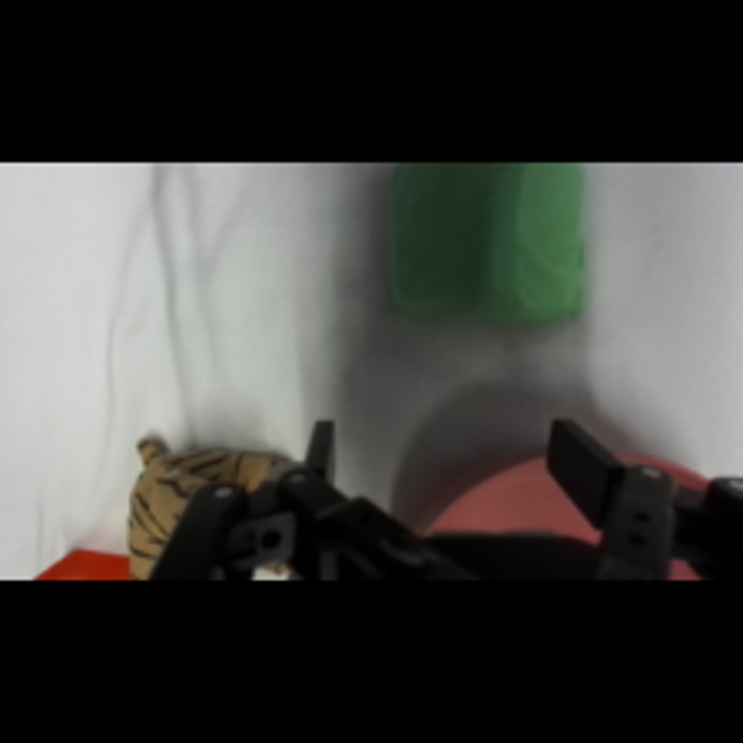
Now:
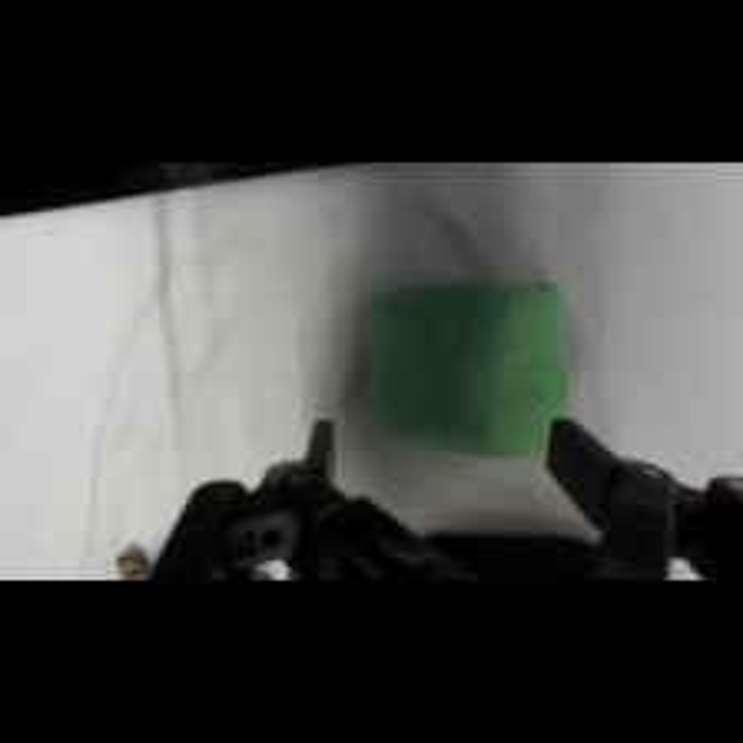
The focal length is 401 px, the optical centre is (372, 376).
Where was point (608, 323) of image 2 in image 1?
[630, 191]
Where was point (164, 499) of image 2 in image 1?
[180, 386]
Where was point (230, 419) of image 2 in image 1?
[243, 303]
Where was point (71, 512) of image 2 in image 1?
[88, 402]
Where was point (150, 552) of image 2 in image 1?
[170, 440]
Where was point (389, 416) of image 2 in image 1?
[407, 283]
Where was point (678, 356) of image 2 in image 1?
[699, 224]
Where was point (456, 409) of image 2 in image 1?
[476, 265]
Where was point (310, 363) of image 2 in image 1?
[323, 241]
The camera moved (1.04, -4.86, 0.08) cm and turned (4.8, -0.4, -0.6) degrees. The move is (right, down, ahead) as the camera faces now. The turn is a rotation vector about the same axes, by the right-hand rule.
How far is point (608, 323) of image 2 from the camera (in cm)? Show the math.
In image 1: (630, 191)
Lens distortion: small
Corrected for the turn = (630, 191) rotated by (-4.8, 0.4, 0.6) degrees = (627, 232)
Disparity in y = 232 - 323 = -91 px
Pixels from centre = 232 - 376 = -144 px
Depth = (focal length * move down - pixels from centre * move ahead) / disparity = (401 * (-4.86) - (-144) * 0.08) / (-91) = (-1948.86 - (-11.52)) / (-91) = -1937.34 / (-91) = 21.3 cm
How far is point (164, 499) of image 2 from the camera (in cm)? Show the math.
In image 1: (180, 386)
Lens distortion: small
Corrected for the turn = (180, 386) rotated by (-4.8, 0.4, 0.6) degrees = (182, 418)
Disparity in y = 418 - 499 = -81 px
Pixels from centre = 418 - 376 = 42 px
Depth = (focal length * move down - pixels from centre * move ahead) / disparity = (401 * (-4.86) - 42 * 0.08) / (-81) = (-1948.86 - 3.36) / (-81) = -1952.22 / (-81) = 24.1 cm
